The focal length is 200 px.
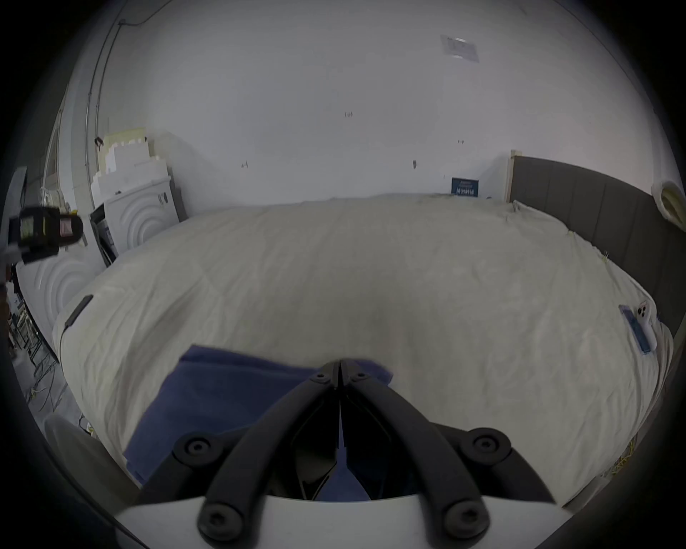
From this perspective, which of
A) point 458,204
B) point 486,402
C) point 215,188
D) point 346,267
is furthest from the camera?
point 215,188

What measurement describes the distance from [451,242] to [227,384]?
50.8 cm

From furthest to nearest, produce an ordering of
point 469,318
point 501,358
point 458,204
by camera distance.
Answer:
point 458,204 → point 469,318 → point 501,358

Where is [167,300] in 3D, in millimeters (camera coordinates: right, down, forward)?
(-366, 52, 316)

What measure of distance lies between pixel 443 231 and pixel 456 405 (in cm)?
45.6

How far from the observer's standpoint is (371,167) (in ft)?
3.245

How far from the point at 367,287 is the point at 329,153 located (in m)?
0.944

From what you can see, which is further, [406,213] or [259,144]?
[259,144]

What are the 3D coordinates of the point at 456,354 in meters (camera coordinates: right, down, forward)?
(0.132, 0.093, 0.202)

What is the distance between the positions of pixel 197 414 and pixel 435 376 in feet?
0.822

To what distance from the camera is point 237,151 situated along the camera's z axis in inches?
38.65

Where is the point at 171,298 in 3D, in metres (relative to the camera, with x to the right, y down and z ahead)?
(-0.355, 0.049, 0.318)

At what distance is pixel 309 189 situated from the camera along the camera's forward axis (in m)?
1.086

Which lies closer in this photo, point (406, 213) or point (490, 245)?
point (490, 245)

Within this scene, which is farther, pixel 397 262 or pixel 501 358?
pixel 397 262

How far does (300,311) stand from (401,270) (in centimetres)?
19.0

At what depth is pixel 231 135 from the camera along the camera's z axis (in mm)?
927

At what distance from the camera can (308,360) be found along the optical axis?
0.703 ft

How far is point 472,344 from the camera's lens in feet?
0.688

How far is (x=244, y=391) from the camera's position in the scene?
0.542ft

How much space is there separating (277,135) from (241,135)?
0.243 m

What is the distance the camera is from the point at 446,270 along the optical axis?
1.130ft

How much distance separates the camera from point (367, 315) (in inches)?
10.64
